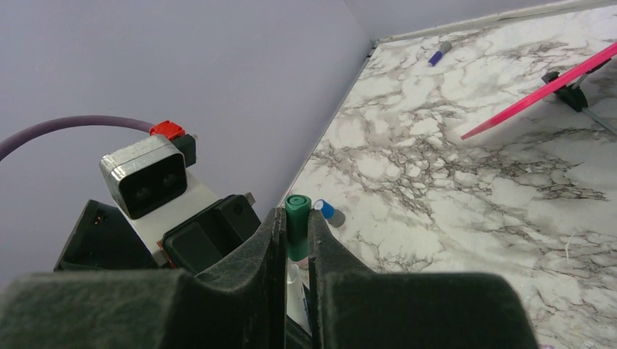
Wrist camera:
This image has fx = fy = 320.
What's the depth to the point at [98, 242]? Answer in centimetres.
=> 23.4 cm.
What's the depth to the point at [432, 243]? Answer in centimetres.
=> 47.1 cm.
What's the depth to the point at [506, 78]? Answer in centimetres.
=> 53.6 cm.
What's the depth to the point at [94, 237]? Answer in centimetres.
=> 23.3 cm.
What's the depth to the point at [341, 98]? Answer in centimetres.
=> 87.6 cm.
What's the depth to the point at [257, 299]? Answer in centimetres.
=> 6.2 cm.
